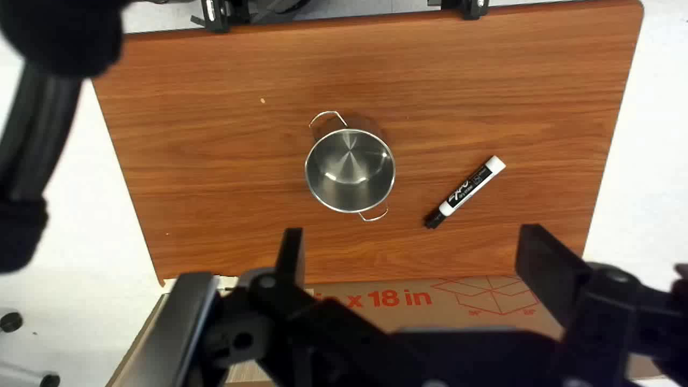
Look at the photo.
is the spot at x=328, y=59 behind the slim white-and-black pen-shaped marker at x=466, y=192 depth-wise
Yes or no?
No.

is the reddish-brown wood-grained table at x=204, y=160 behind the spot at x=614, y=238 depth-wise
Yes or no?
No.

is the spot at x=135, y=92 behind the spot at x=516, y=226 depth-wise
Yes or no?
No.

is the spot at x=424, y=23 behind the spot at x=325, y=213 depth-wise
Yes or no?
No.

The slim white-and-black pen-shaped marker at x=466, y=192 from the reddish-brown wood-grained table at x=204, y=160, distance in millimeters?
326 mm.

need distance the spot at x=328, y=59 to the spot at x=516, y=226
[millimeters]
322 mm.

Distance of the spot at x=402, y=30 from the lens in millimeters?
414 mm.

